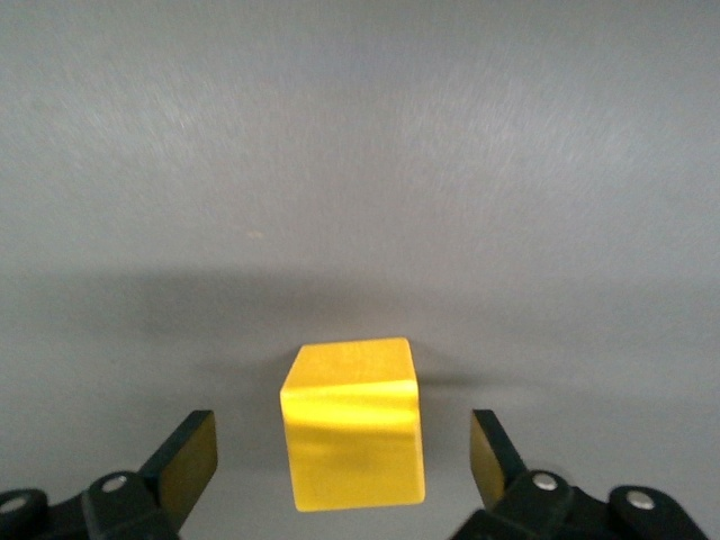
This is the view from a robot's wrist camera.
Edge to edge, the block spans 5cm.
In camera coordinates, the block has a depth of 15cm.
